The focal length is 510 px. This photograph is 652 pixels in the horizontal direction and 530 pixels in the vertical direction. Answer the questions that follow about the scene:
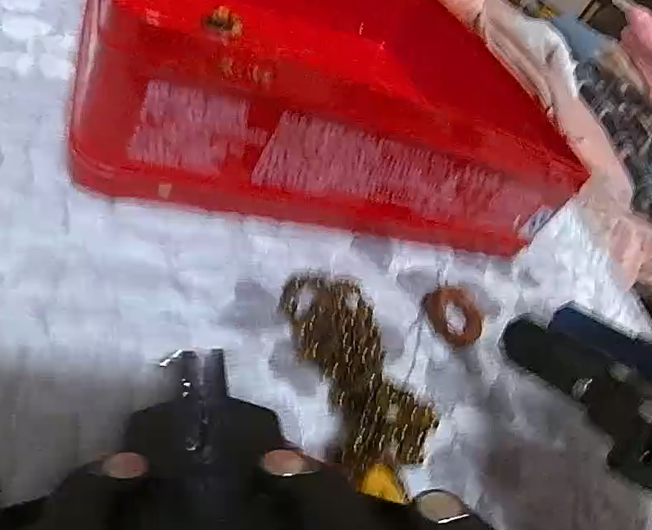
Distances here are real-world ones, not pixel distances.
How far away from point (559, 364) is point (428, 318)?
6.3cm

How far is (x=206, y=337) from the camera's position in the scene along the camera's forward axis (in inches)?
5.76

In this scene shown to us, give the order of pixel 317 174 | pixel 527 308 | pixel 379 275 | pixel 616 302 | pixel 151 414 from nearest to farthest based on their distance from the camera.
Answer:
pixel 151 414
pixel 317 174
pixel 379 275
pixel 527 308
pixel 616 302

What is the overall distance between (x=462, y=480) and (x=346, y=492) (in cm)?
10.4

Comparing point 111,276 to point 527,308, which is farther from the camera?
point 527,308

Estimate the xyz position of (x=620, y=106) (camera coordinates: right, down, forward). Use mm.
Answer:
(776, -370, 1080)

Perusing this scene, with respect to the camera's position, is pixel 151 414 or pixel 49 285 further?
pixel 49 285

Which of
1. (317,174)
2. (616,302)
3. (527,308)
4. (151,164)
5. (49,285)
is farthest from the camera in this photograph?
(616,302)

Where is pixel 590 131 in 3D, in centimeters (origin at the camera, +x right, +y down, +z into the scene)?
(61.0, -27.6, 98.9)

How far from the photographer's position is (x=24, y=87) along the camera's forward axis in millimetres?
168

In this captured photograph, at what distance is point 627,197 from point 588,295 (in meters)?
0.868

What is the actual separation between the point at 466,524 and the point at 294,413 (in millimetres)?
80

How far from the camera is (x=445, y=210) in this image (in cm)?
21.9

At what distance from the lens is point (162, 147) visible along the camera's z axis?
0.486 feet

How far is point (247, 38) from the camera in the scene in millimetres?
291

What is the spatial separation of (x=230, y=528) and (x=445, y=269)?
18.0cm

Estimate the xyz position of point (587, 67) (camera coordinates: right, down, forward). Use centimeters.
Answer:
(79.5, -53.5, 124.3)

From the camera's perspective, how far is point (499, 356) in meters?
0.218

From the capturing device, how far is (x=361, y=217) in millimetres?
206

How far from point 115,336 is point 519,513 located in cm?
16.1

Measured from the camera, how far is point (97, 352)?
124 mm

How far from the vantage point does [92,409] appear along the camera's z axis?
0.114 m

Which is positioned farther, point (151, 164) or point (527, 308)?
point (527, 308)
